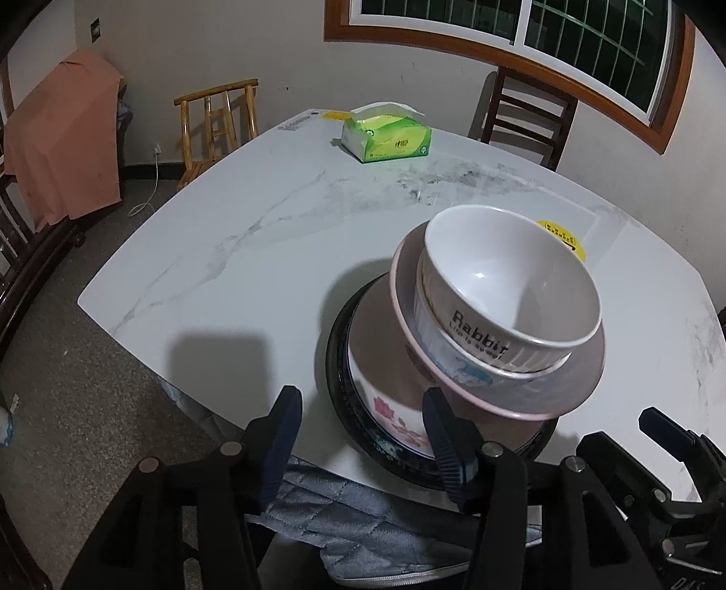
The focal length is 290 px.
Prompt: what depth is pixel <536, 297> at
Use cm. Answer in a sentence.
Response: The camera is 18.3 cm from pixel <536, 297>.

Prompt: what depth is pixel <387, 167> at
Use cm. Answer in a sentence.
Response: The camera is 45.0 cm from pixel <387, 167>.

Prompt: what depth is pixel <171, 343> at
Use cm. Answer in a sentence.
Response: The camera is 23.4 cm from pixel <171, 343>.

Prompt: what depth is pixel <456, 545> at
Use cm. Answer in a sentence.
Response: The camera is 17.5 cm from pixel <456, 545>.

